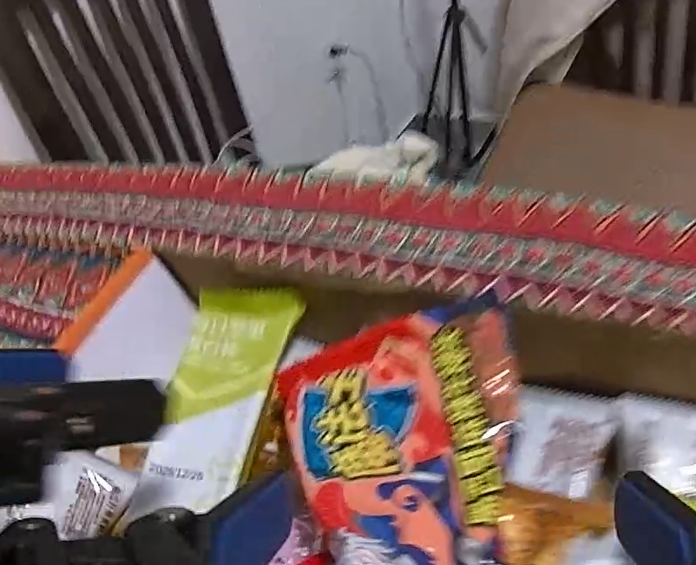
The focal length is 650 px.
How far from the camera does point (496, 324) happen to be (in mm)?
242

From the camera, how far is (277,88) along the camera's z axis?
1264 mm

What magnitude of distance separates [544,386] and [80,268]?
0.351 m

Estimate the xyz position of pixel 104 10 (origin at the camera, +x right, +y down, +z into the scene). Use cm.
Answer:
(-36.3, -39.0, 83.0)

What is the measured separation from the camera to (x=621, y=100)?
915 mm

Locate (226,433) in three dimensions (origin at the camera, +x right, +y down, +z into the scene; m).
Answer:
(-0.051, 0.060, 0.255)

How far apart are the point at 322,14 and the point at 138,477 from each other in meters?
1.235

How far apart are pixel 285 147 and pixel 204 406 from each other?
1127mm

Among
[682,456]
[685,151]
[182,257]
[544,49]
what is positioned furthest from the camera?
[544,49]

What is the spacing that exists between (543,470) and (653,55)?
2.867 feet

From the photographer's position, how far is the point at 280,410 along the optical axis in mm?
263

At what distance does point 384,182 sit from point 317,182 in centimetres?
5.2

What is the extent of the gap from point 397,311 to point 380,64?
1.373 metres

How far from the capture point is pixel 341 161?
0.966m

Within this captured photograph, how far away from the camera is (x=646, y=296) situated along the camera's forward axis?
32.4cm

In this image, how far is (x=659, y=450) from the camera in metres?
0.228

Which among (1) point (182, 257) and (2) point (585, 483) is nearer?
(2) point (585, 483)

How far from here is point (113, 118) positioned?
884mm

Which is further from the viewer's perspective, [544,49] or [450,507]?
[544,49]

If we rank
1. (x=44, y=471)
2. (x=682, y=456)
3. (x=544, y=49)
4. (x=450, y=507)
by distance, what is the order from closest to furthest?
(x=44, y=471)
(x=450, y=507)
(x=682, y=456)
(x=544, y=49)

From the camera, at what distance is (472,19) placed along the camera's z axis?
1530 mm

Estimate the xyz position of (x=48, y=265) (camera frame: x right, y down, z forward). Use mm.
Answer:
(-240, -17, 475)

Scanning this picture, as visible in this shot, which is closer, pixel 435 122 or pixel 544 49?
pixel 544 49
